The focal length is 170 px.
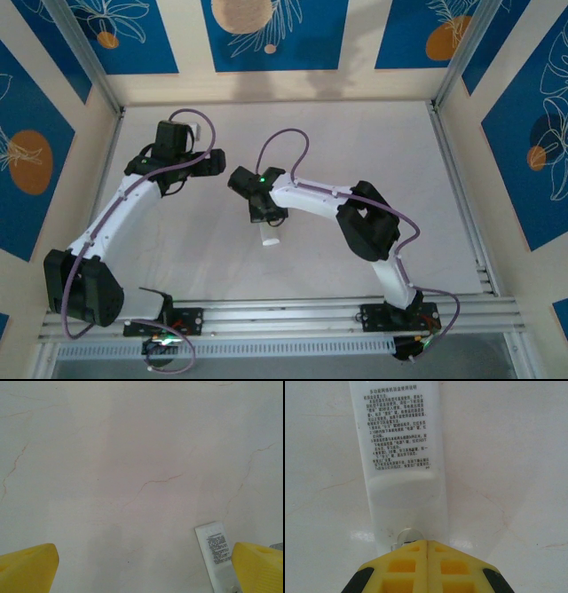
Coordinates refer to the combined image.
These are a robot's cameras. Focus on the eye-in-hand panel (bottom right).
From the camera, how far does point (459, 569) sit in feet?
0.236

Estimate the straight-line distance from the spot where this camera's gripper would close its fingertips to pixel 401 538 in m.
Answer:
0.020

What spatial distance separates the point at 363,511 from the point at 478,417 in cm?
10.0

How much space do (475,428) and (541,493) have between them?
6.6 centimetres

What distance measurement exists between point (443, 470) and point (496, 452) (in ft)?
0.126

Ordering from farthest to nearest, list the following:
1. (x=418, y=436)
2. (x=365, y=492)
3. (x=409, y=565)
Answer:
(x=365, y=492) → (x=418, y=436) → (x=409, y=565)

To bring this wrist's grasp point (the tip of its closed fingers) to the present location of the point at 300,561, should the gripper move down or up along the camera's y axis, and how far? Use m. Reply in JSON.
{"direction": "down", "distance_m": 0.022}

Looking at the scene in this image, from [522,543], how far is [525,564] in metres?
0.019

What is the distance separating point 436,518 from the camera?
10.6 cm

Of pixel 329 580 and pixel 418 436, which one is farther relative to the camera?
pixel 329 580

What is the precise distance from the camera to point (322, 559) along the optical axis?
130 millimetres

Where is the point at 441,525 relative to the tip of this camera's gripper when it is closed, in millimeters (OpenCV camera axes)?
(9, -10, 15)

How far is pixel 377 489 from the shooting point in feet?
0.330

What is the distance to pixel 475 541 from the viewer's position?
0.422ft

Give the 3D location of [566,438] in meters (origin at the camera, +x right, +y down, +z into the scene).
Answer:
(0.094, -0.032, 0.114)

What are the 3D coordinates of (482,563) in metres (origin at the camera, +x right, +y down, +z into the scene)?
(0.022, 0.030, 0.067)

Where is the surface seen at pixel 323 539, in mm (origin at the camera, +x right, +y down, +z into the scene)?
(-75, 39, 127)

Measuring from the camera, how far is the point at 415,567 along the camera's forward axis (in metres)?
0.066

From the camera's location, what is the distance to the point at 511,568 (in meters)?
0.134

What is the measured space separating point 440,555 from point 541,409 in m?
0.110

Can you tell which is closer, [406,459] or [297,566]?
[406,459]

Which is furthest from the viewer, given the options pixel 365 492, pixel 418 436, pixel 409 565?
pixel 365 492

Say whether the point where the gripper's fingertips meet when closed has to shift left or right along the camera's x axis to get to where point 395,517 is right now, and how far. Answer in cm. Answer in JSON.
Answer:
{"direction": "left", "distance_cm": 2.0}

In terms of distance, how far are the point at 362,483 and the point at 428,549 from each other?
0.067 metres

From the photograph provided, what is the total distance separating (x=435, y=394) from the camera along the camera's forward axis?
9.9 cm

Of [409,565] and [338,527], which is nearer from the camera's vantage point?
[409,565]

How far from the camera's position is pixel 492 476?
0.118m
